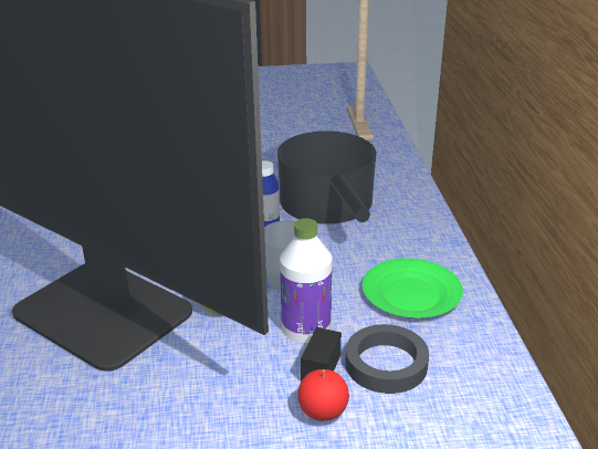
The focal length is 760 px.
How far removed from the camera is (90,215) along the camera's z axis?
0.981 m

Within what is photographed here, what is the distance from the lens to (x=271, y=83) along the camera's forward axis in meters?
1.838

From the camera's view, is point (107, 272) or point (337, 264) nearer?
point (107, 272)

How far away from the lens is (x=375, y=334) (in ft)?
3.298

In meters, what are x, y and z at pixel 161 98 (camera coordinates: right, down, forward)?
(-0.143, -0.131, 0.794)

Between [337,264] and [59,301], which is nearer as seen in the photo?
[59,301]

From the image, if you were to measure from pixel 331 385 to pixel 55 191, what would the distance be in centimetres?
44.7

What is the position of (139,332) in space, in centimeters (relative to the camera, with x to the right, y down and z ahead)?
(-21.7, 14.7, 103.1)

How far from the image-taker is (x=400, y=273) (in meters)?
1.146

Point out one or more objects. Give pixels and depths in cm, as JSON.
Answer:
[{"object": "pot", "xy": [323, 188], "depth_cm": 124.7}, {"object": "plate", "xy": [412, 288], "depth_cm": 112.1}, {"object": "bottle", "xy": [305, 283], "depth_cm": 97.2}]

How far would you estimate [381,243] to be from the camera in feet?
4.038

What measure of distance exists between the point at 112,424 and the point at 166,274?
189mm

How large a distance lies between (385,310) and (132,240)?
1.182ft

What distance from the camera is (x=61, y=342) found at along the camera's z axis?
3.329ft

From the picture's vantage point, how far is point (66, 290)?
1114 millimetres

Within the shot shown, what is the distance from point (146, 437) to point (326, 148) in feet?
2.230

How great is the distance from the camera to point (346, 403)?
2.910 feet
